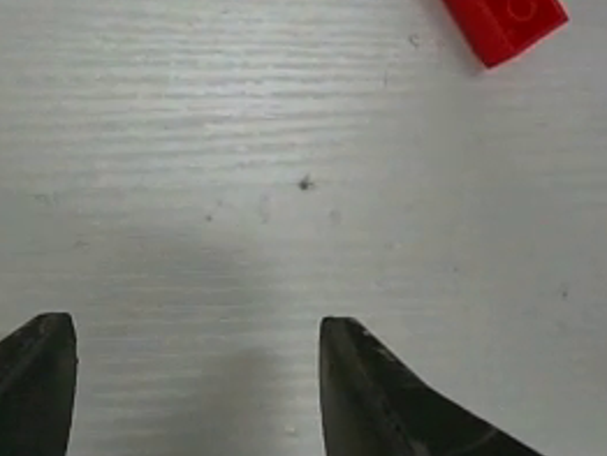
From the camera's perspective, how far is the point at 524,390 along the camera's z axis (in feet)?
0.610

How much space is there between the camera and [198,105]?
0.551 ft

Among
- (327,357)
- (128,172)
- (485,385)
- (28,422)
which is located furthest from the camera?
(485,385)

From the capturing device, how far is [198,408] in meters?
0.164

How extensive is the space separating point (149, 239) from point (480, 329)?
69 millimetres

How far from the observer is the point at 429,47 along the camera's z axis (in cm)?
18.5

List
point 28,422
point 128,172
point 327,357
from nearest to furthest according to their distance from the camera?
point 28,422 → point 327,357 → point 128,172

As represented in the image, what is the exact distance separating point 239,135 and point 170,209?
1.9 cm

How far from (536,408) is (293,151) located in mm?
72

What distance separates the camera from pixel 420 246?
181mm

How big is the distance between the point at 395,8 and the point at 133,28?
5.3cm

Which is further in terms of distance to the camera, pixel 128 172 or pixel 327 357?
pixel 128 172

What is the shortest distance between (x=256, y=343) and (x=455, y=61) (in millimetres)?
70

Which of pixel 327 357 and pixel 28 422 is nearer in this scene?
pixel 28 422

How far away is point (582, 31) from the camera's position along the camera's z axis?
19.7 centimetres

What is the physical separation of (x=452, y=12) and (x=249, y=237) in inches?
2.46

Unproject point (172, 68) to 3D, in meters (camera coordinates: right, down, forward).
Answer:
(-0.024, -0.030, 0.167)

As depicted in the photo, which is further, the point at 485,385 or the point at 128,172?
the point at 485,385

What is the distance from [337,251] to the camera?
6.89 inches

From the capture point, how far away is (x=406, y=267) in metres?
0.179

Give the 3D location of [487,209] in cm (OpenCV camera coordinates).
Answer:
(3.7, -0.4, 18.6)

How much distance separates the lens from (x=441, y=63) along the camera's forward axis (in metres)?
0.185

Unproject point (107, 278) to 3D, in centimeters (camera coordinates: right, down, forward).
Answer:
(-3.5, 0.9, 16.0)
